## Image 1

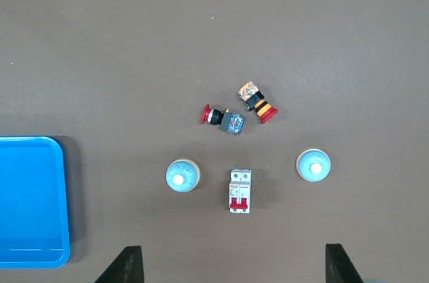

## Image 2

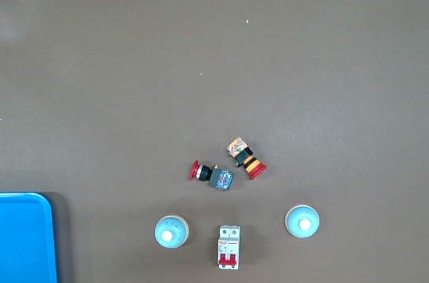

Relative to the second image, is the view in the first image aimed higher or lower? lower
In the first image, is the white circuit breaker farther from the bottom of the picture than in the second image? yes
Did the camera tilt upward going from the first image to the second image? yes
